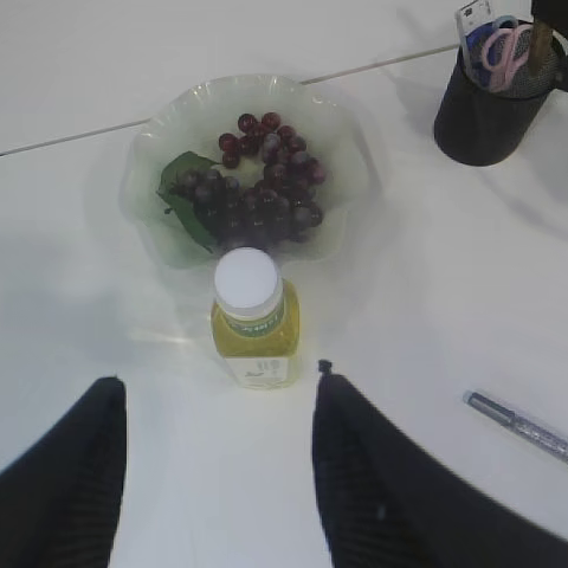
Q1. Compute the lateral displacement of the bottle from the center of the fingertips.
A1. Around 2.4 cm right.

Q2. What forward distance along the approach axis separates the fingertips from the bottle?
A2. Approx. 20.0 cm.

